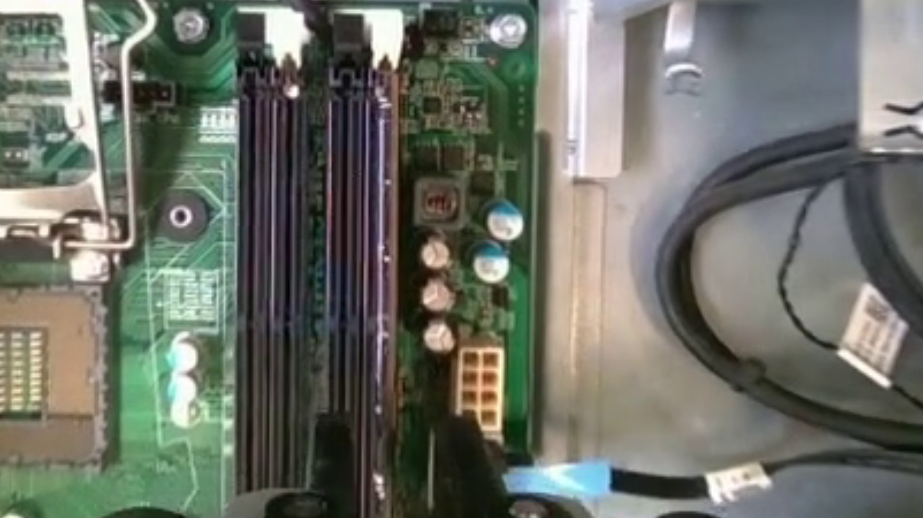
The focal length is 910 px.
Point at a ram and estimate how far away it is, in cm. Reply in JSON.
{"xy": [383, 268], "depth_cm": 19.5}
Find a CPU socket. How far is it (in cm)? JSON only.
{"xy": [17, 371], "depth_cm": 20.7}
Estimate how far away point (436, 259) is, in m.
0.196
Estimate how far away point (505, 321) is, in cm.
20.8
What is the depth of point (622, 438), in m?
0.224
